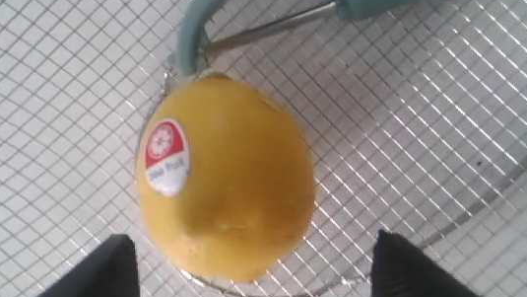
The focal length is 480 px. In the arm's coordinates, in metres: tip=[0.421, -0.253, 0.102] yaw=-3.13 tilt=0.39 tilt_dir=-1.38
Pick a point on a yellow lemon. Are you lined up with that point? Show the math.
Yellow lemon: at (226, 178)
Going straight down, the gripper lands at: (259, 253)
Gap right in the picture ≈ -0.009 m
Gap up in the picture ≈ 0.021 m
Picture right, in the arm's axes = (cos(yaw), sin(yaw)) = (cos(-3.13), sin(-3.13)) = (-1.000, -0.012)
Picture up, in the arm's axes = (-sin(yaw), cos(yaw)) = (0.012, -1.000)
Move = gap right * picture right + gap up * picture up = -0.009 * (-1.000, -0.012) + 0.021 * (0.012, -1.000) = (0.009, -0.021) m
Target = tip + move = (0.421, -0.253) + (0.009, -0.021) = (0.430, -0.274) m
Length of the move = sqrt(0.009^2 + (-0.021)^2) = 0.023 m
Lined up (within 0.02 m)? 0.023 >= 0.02, so no
